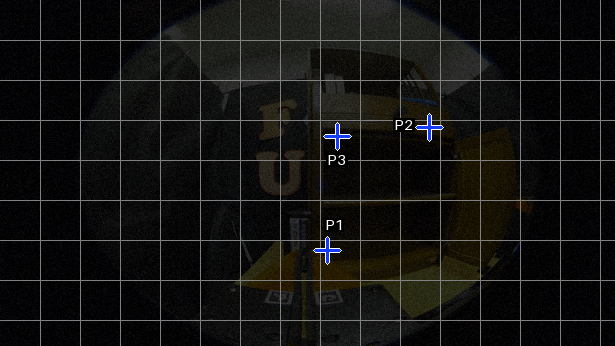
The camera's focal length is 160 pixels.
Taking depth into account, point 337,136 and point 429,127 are 34 centimeters apart.
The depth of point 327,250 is 64 centimeters.
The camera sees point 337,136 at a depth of 43 centimeters.
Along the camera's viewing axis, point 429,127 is 37 centimeters out.
